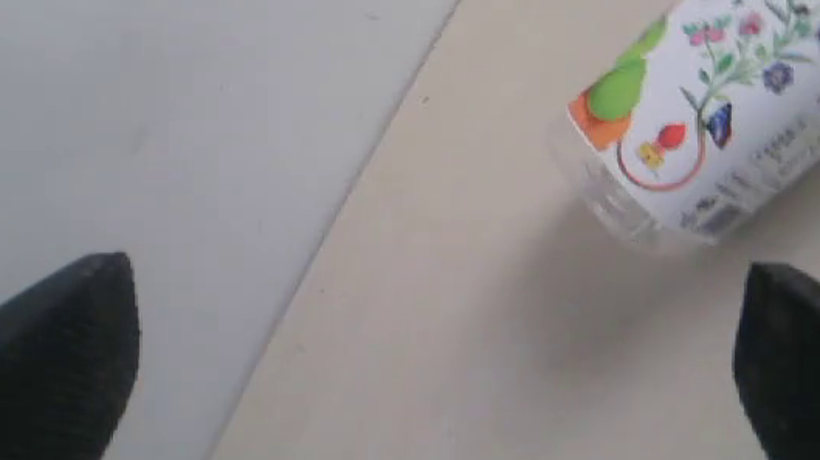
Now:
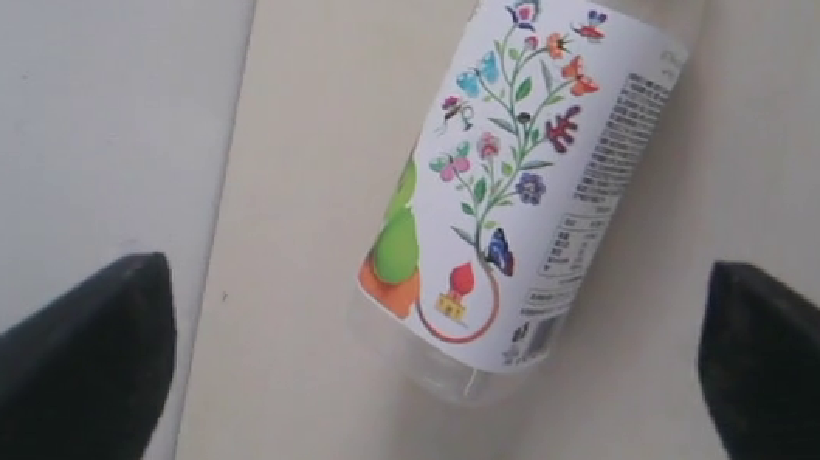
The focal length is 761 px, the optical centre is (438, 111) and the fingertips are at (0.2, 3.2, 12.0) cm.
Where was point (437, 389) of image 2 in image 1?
[607, 221]
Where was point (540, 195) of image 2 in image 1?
[784, 87]
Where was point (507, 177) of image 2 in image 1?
[758, 59]
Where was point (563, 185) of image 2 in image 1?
[813, 85]
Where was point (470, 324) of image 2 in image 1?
[663, 176]
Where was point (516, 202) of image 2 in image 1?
[758, 85]
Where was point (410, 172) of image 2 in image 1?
[657, 28]
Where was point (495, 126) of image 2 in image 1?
[766, 9]
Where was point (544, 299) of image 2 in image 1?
[742, 185]
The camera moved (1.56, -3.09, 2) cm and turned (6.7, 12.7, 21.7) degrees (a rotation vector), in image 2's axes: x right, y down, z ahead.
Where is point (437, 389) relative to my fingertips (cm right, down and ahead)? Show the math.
Same point in image 1: (607, 221)
Lens distortion: small
Corrected for the turn = (607, 221) rotated by (-6.7, -12.7, -21.7) degrees = (486, 268)
Shift in y = 268 - 389 = -121 px
Pixels from centre = 268 - 111 = 157 px
Depth = (focal length · move down - pixels from centre · move ahead) / shift = (761 · (-3.09) - 157 · 2) / (-121) = (-2351.49 - 314) / (-121) = -2665.49 / (-121) = 22.0 cm
Right of the camera = (x - centre x) · depth / focal length = (437 - 438) · 22.0 / 761 = 0.0 cm
Down from the camera = (y - centre y) · depth / focal length = (389 - 111) · 22.0 / 761 = 8.0 cm
From the fingertips = (right, down, depth) - fingertips = (0.0, 8.0, 22.0) - (0.2, 3.2, 12.0) = (-0.2, 4.8, 10.0) cm
Between the fingers? no
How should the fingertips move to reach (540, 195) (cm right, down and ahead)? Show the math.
Same point in image 1: (784, 87)
Lens distortion: small
Corrected for the turn = (784, 87) rotated by (-6.7, -12.7, -21.7) degrees = (584, 86)
Shift in y = 86 - 195 = -109 px
Pixels from centre = 86 - 111 = -25 px
Depth = (focal length · move down - pixels from centre · move ahead) / shift = (761 · (-3.09) - (-25) · 2) / (-109) = (-2351.49 - (-50)) / (-109) = -2301.49 / (-109) = 21.1 cm
Right of the camera = (x - centre x) · depth / focal length = (540 - 438) · 21.1 / 761 = 2.8 cm
Down from the camera = (y - centre y) · depth / focal length = (195 - 111) · 21.1 / 761 = 2.3 cm
From the fingertips = (right, down, depth) - fingertips = (2.8, 2.3, 21.1) - (0.2, 3.2, 12.0) = (2.6, -0.9, 9.1) cm
Between the fingers? no
